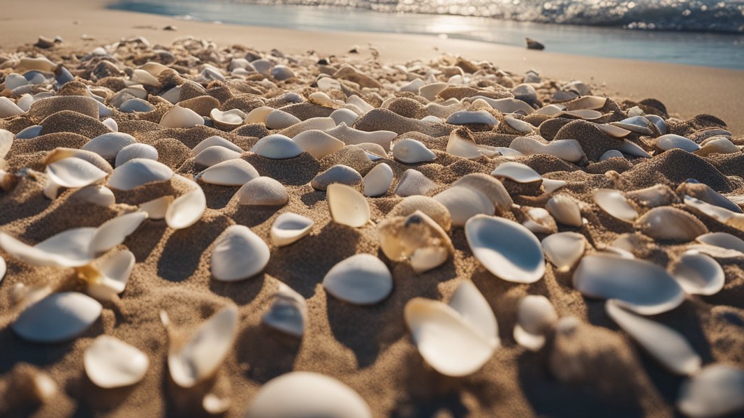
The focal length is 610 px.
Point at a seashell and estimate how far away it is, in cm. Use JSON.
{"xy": [628, 283], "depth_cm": 31.4}
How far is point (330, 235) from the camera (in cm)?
37.8
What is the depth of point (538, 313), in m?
0.29
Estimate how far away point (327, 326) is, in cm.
30.4
